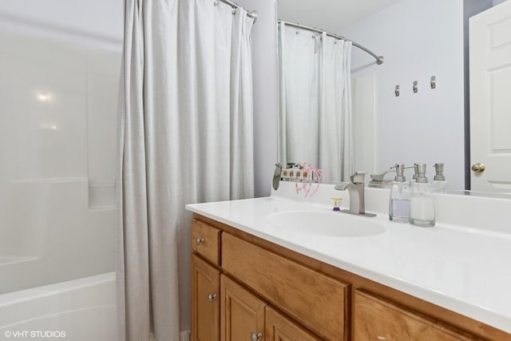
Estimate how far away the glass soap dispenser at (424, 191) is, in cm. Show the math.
Endpoints: (422, 163), (422, 226)
Real size ≈ 19.8 cm
Apparent size = 226 - 163 = 63 px
Focal length ≈ 280 px
Distance from the camera = focal length · real size / apparent size = 280 · 19.8 / 63 = 88.0 cm
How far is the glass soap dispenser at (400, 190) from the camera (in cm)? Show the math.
Endpoints: (399, 164), (399, 222)
Real size ≈ 19.7 cm
Apparent size = 222 - 164 = 58 px
Distance from the camera = focal length · real size / apparent size = 280 · 19.7 / 58 = 95.1 cm
